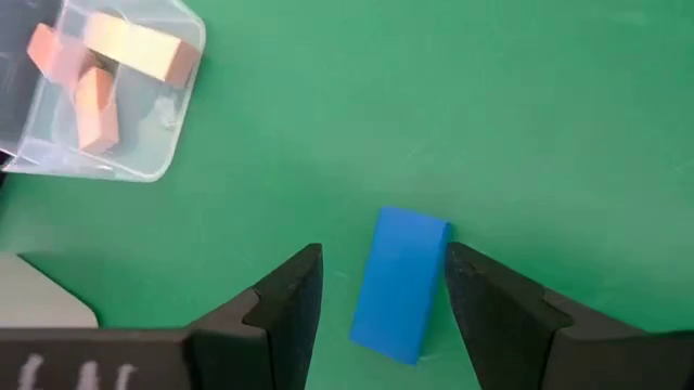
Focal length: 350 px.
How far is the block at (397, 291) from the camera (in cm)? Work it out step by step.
True size ≈ 6.1 cm
Opposite edges: (382, 354), (417, 214)
Apparent size = √((417 − 382)² + (354 − 214)²) = 144 px
Depth = focal length × true size ÷ apparent size = 350 × 6.1 ÷ 144 = 14.8 cm
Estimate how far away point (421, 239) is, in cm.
14.5
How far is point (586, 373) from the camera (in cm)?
5.0
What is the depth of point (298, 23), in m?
0.21
